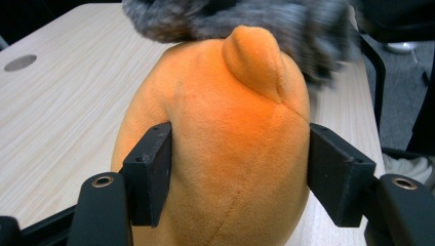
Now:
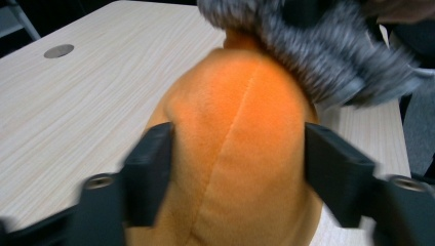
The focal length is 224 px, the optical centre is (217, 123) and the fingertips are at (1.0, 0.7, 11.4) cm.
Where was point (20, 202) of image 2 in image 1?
out of view
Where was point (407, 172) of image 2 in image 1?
[378, 151]
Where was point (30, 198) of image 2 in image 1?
out of view
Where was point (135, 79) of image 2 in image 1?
[102, 84]
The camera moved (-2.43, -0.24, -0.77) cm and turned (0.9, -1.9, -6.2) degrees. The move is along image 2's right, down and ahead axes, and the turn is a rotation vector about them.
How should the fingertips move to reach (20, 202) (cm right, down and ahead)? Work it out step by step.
Same point in image 1: out of view, so can't triangulate
Depth ≈ 19.7 cm
Right of the camera ≈ -17.6 cm
Down from the camera ≈ 7.1 cm
From the fingertips = (right, down, depth) − fingertips = (-17.6, 7.1, 19.7) − (1.0, 0.7, 11.4) = (-18.6, 6.4, 8.3) cm
Between the fingers? no
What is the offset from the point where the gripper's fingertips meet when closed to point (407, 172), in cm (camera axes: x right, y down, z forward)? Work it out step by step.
Same point in image 1: (378, 151)
Lens distortion: small
Corrected for the turn = (378, 151) rotated by (-0.9, 1.9, 6.2) degrees = (386, 173)
Shift in x = 386 − 407 = -21 px
Pixels from centre = 386 − 217 = 169 px
Depth = (focal length × move right − pixels from centre × move ahead) / shift = (224 × (-2.43) − 169 × (-0.77)) / (-21) = (-544.32 − (-130.13)) / (-21) = -414.19 / (-21) = 19.7 cm
Right of the camera ≈ 17.0 cm
Down from the camera ≈ 4.4 cm
From the fingertips = (right, down, depth) − fingertips = (17.0, 4.4, 19.7) − (1.0, 0.7, 11.4) = (16.0, 3.7, 8.3) cm
Between the fingers? no
